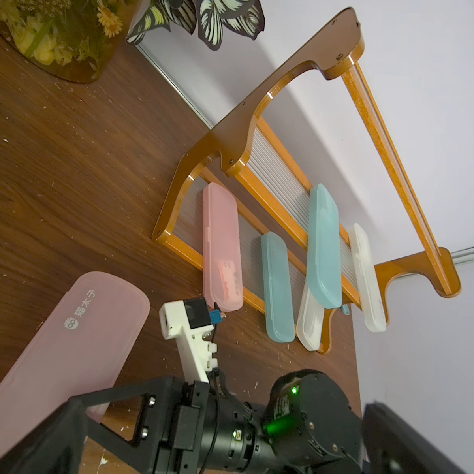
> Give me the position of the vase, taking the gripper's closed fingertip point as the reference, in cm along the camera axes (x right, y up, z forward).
(-19.8, 30.0, 22.4)
